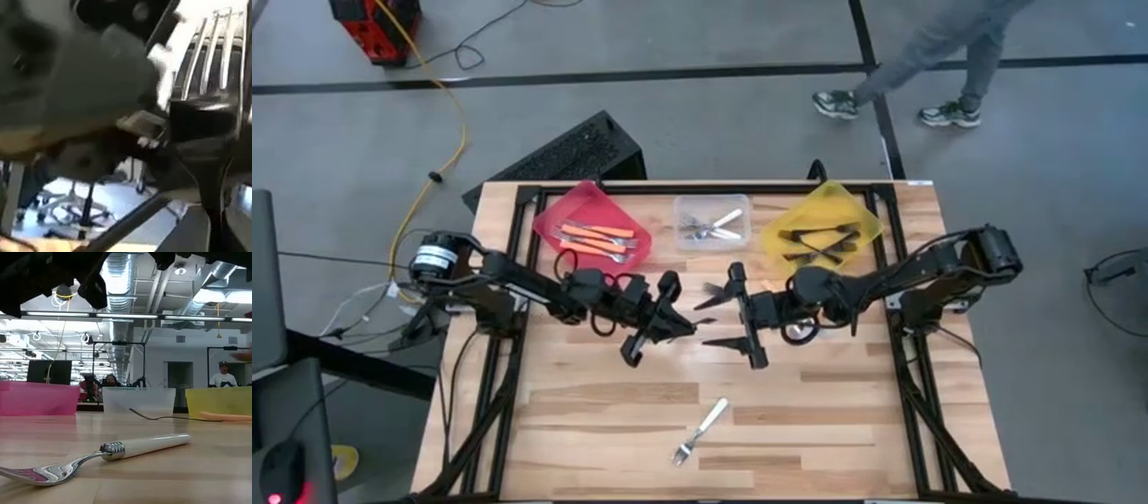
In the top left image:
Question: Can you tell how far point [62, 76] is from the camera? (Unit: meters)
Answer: Around 0.126 m.

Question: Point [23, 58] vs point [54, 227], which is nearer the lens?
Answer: Point [23, 58].

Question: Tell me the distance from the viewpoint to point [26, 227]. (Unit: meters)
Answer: Around 2.725 m.

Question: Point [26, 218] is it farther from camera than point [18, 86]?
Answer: Yep.

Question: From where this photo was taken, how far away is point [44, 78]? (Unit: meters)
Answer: Around 0.130 m.

